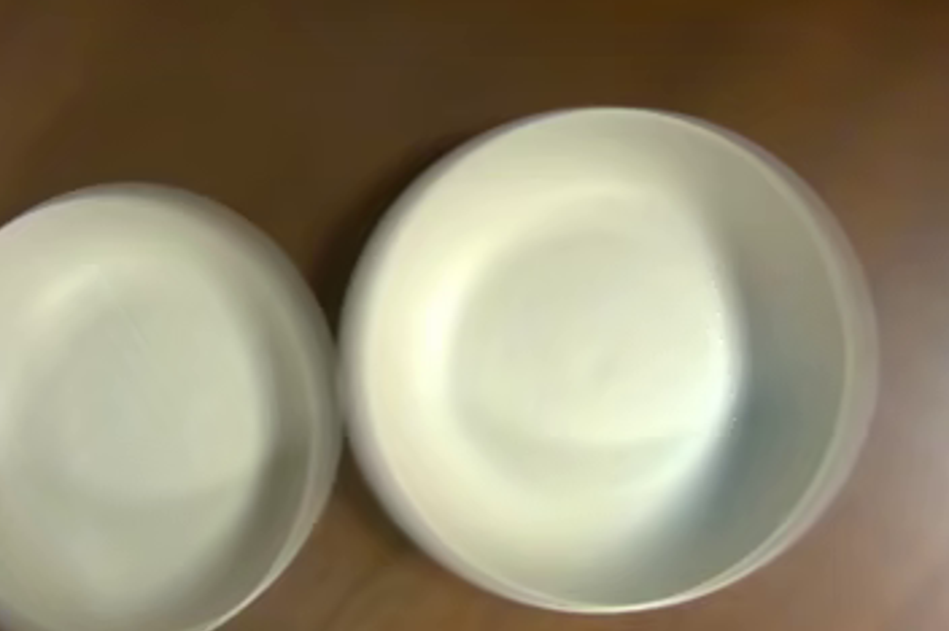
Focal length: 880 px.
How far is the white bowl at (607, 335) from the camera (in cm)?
38.1
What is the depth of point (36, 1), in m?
0.44
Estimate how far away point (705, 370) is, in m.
0.39
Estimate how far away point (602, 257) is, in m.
0.39
